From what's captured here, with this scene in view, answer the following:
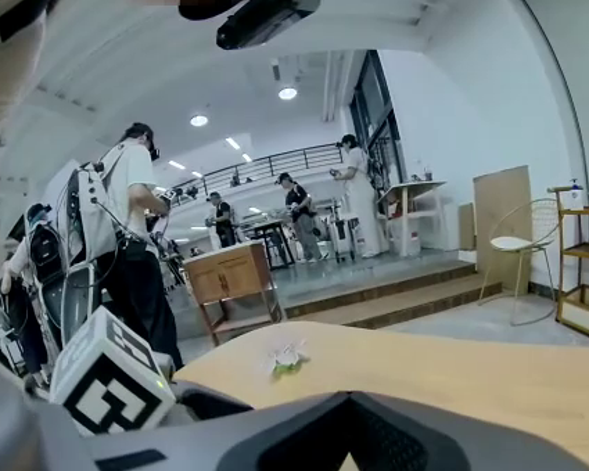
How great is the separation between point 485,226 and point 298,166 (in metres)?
4.45

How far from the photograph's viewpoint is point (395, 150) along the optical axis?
3.81 metres

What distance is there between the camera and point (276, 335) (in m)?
0.54

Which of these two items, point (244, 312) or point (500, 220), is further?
point (244, 312)

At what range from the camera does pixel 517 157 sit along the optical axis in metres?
1.01

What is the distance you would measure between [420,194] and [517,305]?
6.291ft

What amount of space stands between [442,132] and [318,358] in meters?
2.59

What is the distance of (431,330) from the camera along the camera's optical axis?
0.99 meters

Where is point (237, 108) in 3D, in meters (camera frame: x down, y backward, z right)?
(-3.157, -5.222, -1.497)

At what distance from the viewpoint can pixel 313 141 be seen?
5.23 m

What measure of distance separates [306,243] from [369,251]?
0.97m

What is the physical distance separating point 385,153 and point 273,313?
412.4 cm

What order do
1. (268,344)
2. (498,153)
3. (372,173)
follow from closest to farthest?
(268,344), (498,153), (372,173)

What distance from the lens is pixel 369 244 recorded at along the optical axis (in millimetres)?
2643

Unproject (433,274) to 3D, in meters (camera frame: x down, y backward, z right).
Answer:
(0.299, -1.517, 1.174)

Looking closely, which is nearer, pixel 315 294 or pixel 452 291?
pixel 452 291

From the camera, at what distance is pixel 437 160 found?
2.11 metres

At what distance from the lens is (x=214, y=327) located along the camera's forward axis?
178.6 centimetres

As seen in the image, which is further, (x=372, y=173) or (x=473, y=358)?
(x=372, y=173)

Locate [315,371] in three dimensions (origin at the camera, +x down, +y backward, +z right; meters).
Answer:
(0.243, -0.327, 0.027)

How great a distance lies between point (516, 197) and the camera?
41.66 inches

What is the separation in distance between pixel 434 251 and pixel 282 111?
15.976 feet

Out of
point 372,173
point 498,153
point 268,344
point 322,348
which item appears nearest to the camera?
point 322,348
